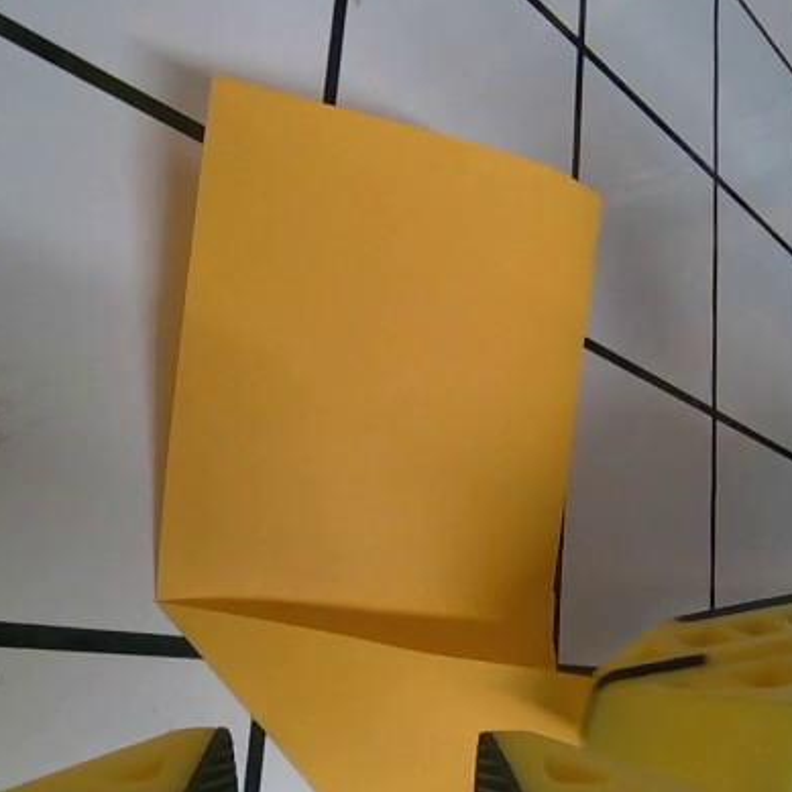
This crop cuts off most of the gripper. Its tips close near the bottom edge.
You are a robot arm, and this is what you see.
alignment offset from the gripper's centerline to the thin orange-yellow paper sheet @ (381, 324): Right: 0.6cm, then up: 2.4cm
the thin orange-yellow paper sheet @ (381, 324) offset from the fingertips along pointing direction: 10.1cm
